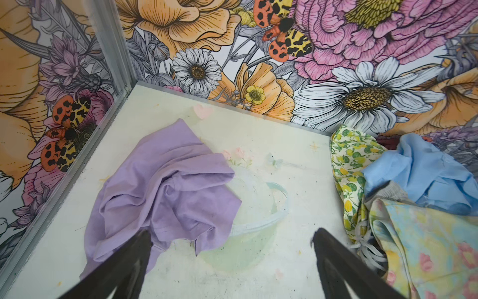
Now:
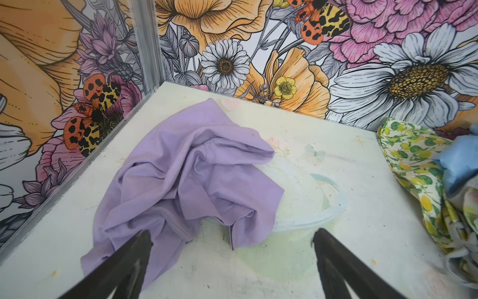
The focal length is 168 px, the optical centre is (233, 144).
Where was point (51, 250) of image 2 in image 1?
[52, 266]
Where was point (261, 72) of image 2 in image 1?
[232, 80]
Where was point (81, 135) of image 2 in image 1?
[57, 156]
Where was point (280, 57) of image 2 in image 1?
[249, 69]
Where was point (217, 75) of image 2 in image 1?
[190, 79]
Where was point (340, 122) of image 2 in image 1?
[303, 124]
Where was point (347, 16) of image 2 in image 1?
[310, 41]
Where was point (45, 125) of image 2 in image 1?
[23, 160]
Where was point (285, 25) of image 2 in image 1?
[253, 42]
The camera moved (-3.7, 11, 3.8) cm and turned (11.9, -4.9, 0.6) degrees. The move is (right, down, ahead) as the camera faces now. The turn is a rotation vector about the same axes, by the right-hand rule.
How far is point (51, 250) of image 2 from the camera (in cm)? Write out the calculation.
In image 1: (52, 266)
Lens distortion: small, but non-square pixels can throw off triangulation
Estimated depth ≈ 19.3 cm
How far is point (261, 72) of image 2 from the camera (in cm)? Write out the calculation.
In image 1: (232, 80)
Lens distortion: small
With the camera's turn undone = (232, 80) rotated by (-11.9, 4.9, -0.6) degrees = (246, 117)
Shift in y = 117 - 72 = 45 px
Pixels from centre = 117 - 144 = -27 px
Depth = (focal length × move down - pixels from centre × move ahead) / shift = (168 × 11 - (-27) × 3.8) / 45 = (1848 - (-102.6)) / 45 = 1950.6 / 45 = 43.3 cm
